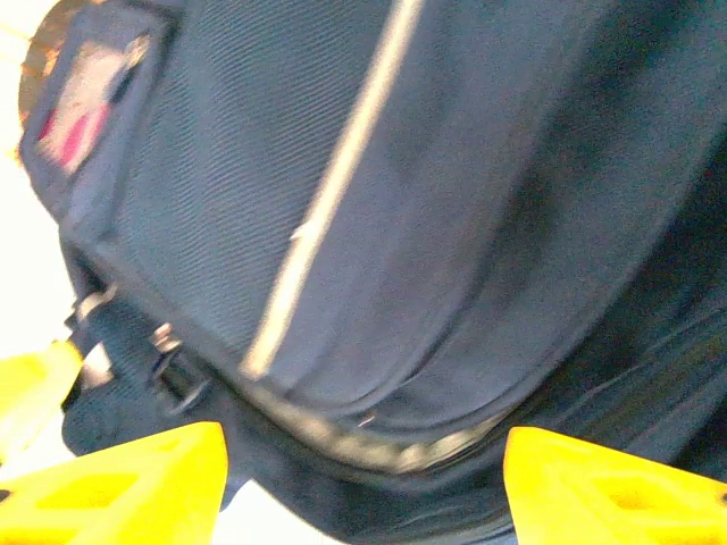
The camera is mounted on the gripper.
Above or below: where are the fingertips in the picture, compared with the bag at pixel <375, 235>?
In the picture, the fingertips are below the bag at pixel <375, 235>.
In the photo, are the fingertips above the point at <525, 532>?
Yes.
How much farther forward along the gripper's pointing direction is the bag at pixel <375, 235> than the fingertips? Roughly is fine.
Around 7 centimeters forward.
